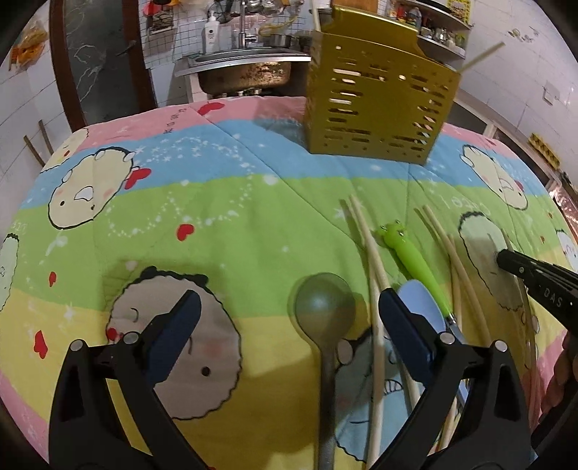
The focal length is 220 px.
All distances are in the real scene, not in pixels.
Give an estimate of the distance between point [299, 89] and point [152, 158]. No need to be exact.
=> It's about 100 cm.
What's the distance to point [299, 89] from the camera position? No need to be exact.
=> Maybe 96 cm.
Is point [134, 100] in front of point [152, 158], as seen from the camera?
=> Nope.
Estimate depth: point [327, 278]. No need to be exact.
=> Looks like 14 cm.
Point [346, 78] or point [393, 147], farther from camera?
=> My answer is point [393, 147].
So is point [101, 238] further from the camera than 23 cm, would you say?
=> Nope.
